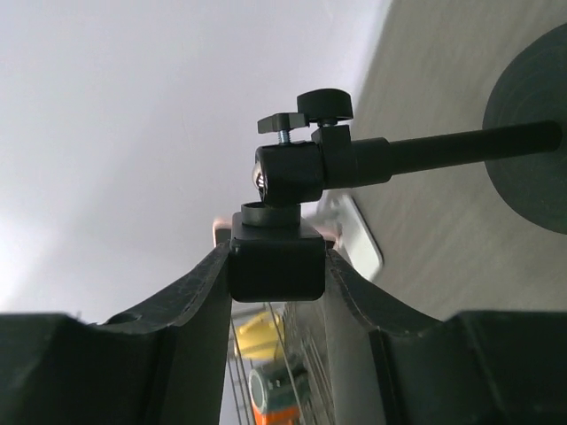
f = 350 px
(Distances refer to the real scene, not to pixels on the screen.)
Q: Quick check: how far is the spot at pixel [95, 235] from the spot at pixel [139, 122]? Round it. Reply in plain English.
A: ~22 cm
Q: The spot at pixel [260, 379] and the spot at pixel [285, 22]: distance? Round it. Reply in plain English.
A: Roughly 56 cm.
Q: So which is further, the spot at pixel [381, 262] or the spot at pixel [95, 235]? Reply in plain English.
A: It would be the spot at pixel [95, 235].
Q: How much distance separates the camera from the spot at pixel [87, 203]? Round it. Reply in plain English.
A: About 47 cm from the camera.
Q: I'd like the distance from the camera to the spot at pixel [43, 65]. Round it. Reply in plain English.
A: It's roughly 33 cm from the lens.
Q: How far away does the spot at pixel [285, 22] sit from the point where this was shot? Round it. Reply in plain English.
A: Somewhere near 37 cm.
